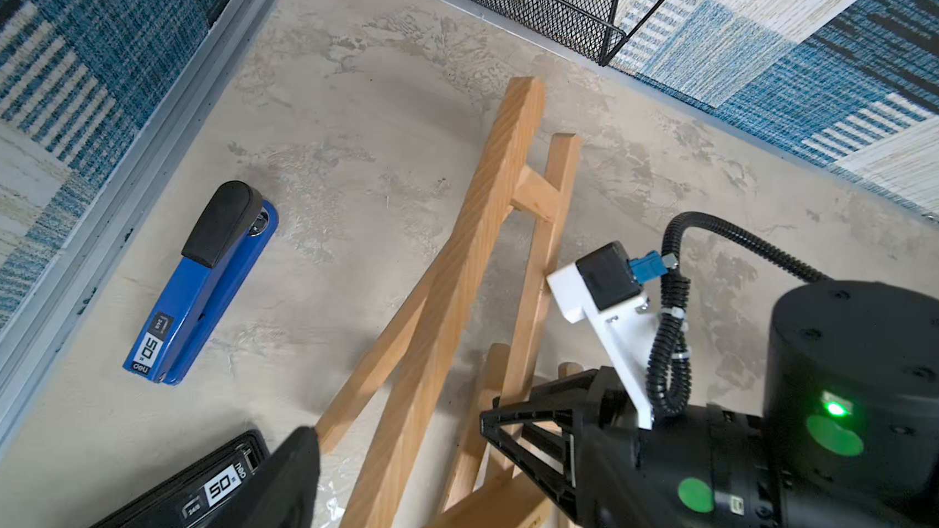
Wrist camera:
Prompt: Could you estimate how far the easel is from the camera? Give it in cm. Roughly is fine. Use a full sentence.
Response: The distance between the camera and the easel comes out to 18 centimetres.

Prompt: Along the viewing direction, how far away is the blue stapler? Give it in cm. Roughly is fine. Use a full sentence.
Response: The camera sees the blue stapler at a depth of 28 centimetres.

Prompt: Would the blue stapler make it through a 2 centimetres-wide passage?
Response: No

